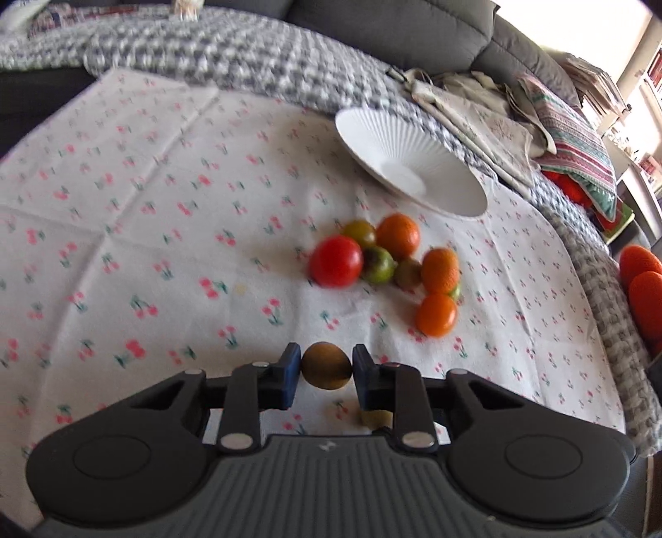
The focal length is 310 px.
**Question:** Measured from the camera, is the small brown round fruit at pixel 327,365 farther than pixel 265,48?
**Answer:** no

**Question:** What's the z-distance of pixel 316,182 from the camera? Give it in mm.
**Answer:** Depth: 294mm.

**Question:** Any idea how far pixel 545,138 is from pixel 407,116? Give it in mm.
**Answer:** Looks like 413mm.

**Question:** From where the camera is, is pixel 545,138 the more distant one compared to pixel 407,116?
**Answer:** yes

